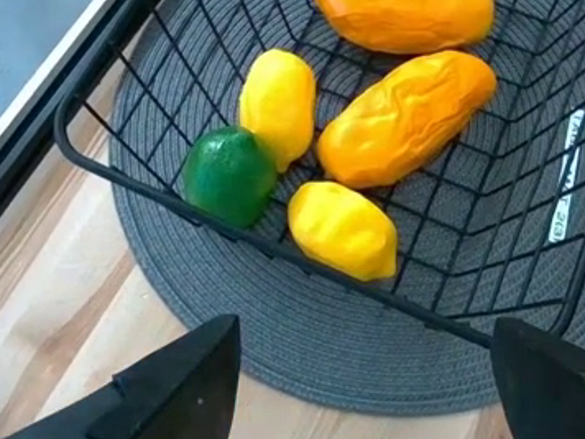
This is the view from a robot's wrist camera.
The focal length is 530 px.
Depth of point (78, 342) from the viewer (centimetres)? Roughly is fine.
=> 32
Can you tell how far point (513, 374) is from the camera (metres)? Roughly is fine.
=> 0.09
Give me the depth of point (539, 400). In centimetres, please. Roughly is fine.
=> 8
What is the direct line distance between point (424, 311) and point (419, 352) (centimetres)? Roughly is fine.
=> 12
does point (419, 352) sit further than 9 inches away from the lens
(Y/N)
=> Y
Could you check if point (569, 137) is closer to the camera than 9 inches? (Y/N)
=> N
